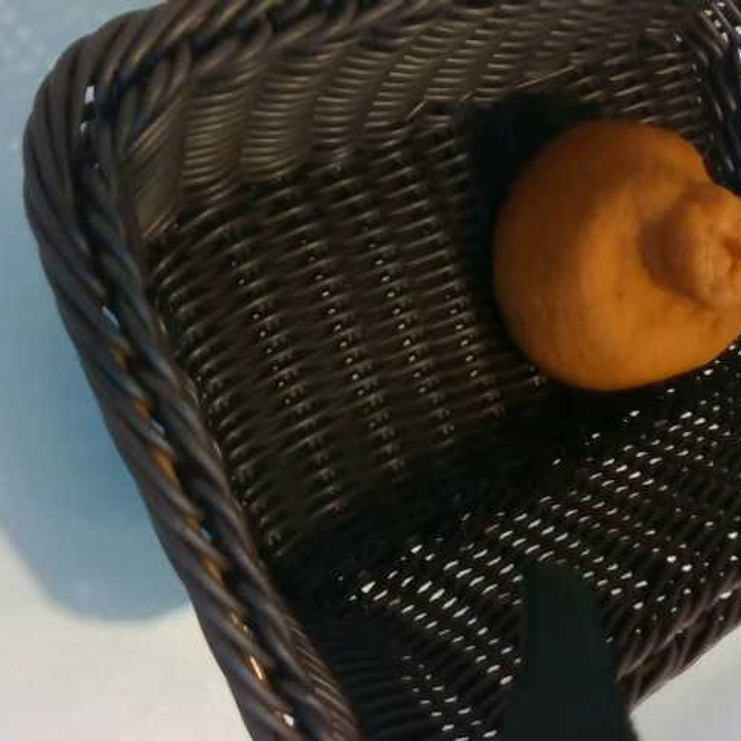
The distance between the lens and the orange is 17.4 centimeters.
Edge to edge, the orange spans 6.3 centimeters.
